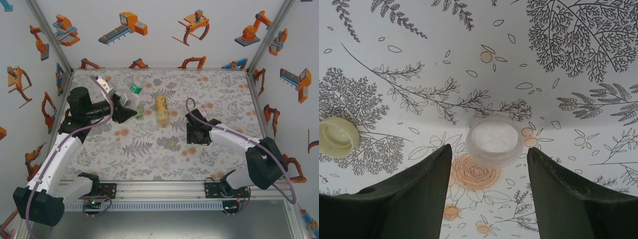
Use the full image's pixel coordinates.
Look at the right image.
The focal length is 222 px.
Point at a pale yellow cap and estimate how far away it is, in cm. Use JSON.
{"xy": [335, 136], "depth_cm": 16.8}
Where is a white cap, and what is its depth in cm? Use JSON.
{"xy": [495, 140], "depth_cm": 17.0}
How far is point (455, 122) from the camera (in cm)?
16.3
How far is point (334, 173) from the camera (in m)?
0.19
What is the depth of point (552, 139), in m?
0.17
